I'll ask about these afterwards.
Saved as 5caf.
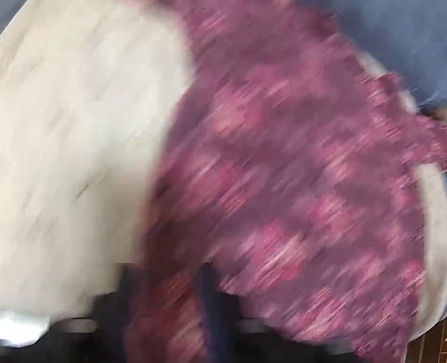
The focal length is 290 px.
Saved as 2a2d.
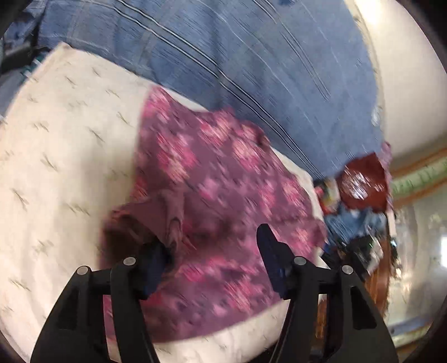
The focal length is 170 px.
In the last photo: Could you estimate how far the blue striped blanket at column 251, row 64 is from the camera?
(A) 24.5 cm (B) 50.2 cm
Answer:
(A)
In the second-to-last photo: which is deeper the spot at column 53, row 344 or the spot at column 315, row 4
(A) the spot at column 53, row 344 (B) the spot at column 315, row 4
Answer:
(B)
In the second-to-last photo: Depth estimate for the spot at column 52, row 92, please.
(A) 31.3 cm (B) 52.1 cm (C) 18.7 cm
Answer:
(C)
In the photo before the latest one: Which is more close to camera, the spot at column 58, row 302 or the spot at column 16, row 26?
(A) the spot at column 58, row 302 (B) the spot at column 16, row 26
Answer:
(A)
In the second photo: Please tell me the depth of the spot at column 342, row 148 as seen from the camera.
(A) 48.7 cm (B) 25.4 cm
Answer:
(A)
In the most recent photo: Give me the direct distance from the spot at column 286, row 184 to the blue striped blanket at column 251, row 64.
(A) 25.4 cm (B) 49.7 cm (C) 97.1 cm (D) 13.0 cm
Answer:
(A)
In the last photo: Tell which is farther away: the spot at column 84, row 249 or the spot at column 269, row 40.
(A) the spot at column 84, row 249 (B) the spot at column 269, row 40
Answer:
(B)
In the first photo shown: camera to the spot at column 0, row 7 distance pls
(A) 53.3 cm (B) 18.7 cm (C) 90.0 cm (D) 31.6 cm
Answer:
(B)
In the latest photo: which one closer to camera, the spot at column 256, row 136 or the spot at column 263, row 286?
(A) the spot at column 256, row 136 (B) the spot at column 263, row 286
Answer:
(B)
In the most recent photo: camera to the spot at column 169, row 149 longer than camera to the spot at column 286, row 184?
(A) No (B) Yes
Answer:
(A)
